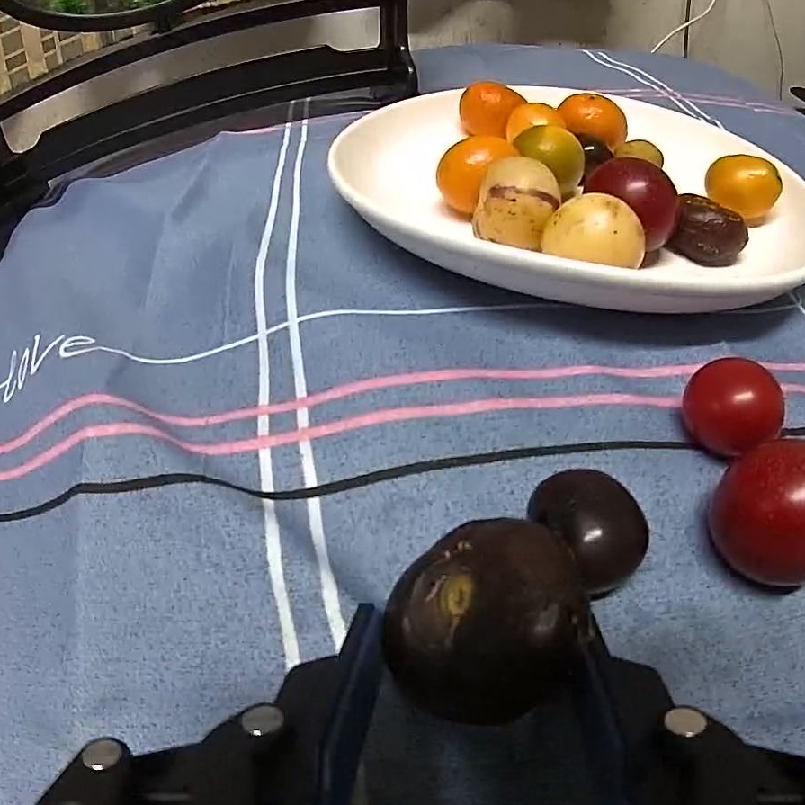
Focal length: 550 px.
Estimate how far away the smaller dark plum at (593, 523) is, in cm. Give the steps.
Actual size ≈ 3.1 cm
Opposite edges: (555, 474), (632, 572)
Size in pixels = √((632 - 555)² + (572 - 474)²) = 125 px
Depth = focal length · actual size / size in pixels = 550 · 3.1 / 125 = 13.6 cm
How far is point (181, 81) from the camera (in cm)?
29.3
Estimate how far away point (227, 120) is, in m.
0.36
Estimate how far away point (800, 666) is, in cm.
12.3
